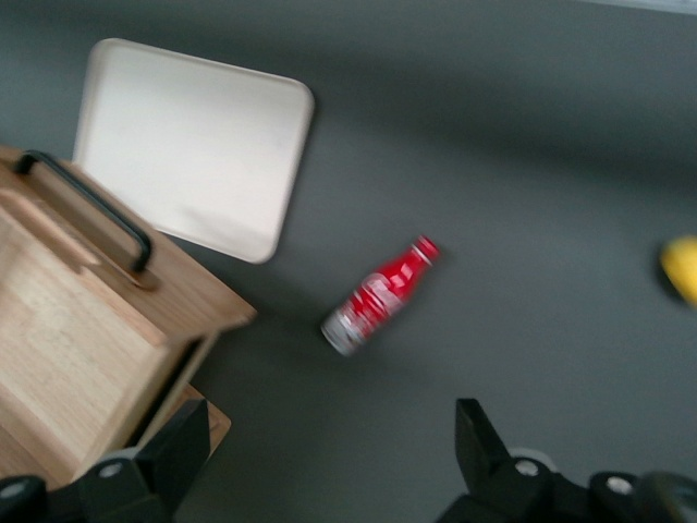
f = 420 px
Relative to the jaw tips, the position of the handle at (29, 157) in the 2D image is higher.
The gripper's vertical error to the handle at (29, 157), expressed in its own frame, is 121 mm up.
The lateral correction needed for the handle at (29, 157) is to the left.
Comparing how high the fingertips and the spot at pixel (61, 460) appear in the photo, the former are higher.
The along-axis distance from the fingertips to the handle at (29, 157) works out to 260 mm.
